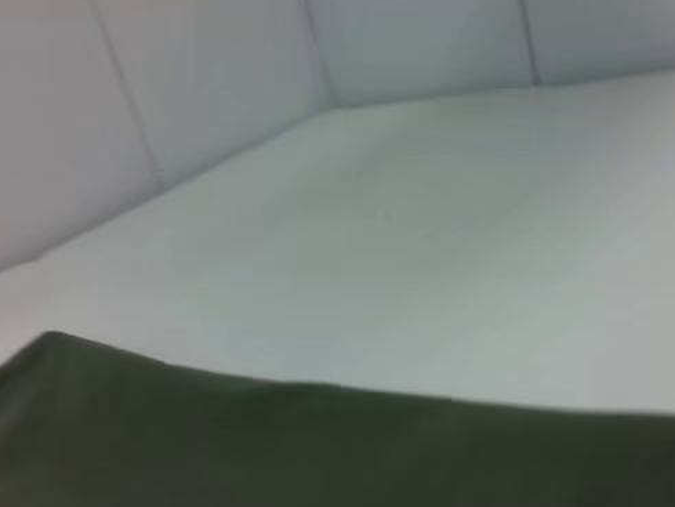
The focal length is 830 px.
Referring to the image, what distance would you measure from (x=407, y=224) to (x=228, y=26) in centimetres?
61.5

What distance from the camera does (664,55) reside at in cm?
104.7

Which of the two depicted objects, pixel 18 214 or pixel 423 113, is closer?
pixel 18 214

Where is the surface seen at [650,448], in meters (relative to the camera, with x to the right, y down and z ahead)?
(0.142, 0.088, 0.382)

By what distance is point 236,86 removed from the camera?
1.268 m

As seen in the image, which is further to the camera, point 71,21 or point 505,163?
point 71,21

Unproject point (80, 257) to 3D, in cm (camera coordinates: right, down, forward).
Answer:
(-29.4, 0.5, 96.5)

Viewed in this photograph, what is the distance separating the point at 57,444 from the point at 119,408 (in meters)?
0.045

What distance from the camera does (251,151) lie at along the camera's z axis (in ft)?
4.183

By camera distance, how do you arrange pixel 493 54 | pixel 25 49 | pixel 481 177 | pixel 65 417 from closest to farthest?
pixel 65 417 → pixel 481 177 → pixel 25 49 → pixel 493 54

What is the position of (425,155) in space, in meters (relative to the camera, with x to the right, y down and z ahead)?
(0.104, -0.116, 0.984)

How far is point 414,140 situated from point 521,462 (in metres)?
0.714

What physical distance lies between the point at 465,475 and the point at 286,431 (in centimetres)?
12.3

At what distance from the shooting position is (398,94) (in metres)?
1.319

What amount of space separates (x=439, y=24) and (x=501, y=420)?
0.895 meters

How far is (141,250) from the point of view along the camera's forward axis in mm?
923

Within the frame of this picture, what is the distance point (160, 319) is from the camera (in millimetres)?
709

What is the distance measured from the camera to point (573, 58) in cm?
111.9

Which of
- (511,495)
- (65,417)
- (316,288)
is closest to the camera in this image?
(511,495)

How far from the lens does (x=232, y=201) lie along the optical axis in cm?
103.3

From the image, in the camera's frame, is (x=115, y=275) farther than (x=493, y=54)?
No

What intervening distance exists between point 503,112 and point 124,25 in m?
0.513

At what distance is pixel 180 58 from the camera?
118.8 cm
